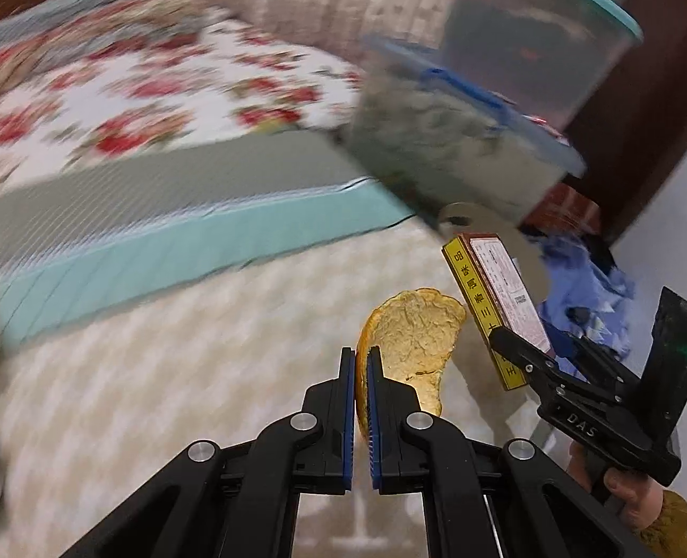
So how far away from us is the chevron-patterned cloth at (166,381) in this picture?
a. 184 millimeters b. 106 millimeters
a
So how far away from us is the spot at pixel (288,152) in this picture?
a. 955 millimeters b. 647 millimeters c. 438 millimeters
c
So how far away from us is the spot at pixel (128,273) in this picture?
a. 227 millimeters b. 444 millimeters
a
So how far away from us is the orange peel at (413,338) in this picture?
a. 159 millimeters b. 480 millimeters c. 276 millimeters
a
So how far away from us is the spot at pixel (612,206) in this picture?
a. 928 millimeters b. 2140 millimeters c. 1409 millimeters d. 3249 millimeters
a
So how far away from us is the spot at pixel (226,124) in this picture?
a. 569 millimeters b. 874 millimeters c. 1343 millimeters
a
